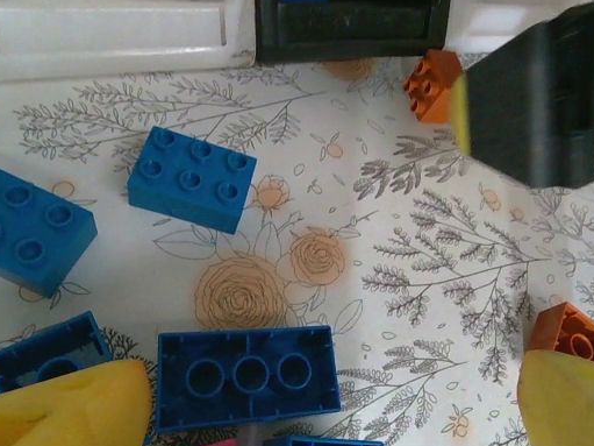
**Question:** Relative to the gripper's fingertips, which is closer, the orange lego located at (428, 86) or the blue lego located at (231, 377)?
1. the orange lego
2. the blue lego
**Answer:** 2

**Question:** On the screen, to get to the blue lego located at (231, 377), which vertical direction does the blue brick located at (14, 229) need to take?
1. down
2. up
**Answer:** 1

**Question:** Which side of the blue brick located at (14, 229) is the orange lego located at (428, 86) on in the image, left or right?
1. right
2. left
**Answer:** 1

**Question:** Toward the orange lego located at (428, 86): does the blue brick located at (14, 229) go closer to the camera or farther from the camera?
1. closer
2. farther
**Answer:** 2

